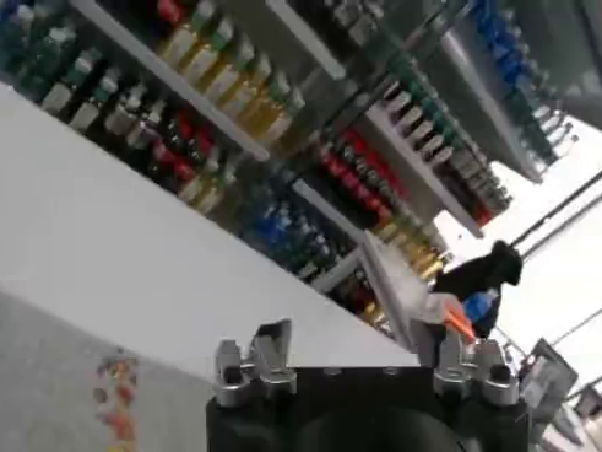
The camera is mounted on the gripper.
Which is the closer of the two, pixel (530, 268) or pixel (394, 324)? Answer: pixel (394, 324)
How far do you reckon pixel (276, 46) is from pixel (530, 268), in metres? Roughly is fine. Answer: 2.7
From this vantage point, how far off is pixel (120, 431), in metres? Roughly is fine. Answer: 0.3
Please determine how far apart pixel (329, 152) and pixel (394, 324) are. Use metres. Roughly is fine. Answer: 0.6
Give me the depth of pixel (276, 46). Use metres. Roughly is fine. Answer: 1.5
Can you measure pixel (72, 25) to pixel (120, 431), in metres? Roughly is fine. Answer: 1.3
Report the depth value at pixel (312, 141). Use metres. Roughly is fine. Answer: 1.2
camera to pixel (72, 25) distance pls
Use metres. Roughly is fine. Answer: 1.2
